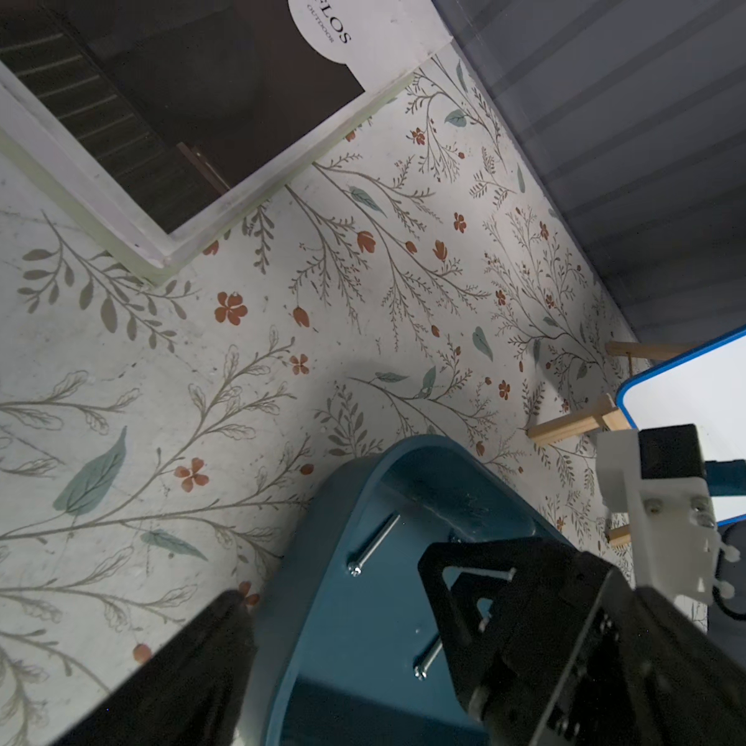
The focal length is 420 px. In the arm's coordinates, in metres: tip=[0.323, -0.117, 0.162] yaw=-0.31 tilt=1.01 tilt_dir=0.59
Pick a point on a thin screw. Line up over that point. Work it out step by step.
Thin screw: pixel (381, 534)
Where the gripper would land: (214, 548)
Error right in the picture ≈ 0.092 m
Error up in the picture ≈ 0.000 m
Picture right, in the arm's axes = (cos(yaw), sin(yaw)) = (cos(-0.31), sin(-0.31)) = (0.952, -0.305)
Picture up, in the arm's axes = (-sin(yaw), cos(yaw)) = (0.305, 0.952)
Move = error right * picture right + error up * picture up = 0.092 * (0.952, -0.305) + 0.000 * (0.305, 0.952) = (0.088, -0.028) m
New position = tip + move = (0.323, -0.117) + (0.088, -0.028) = (0.411, -0.145) m
Distance to move = sqrt(0.088^2 + (-0.028)^2) = 0.092 m
Lined up before moving (within 0.02 m)? 0.092 >= 0.02, so no
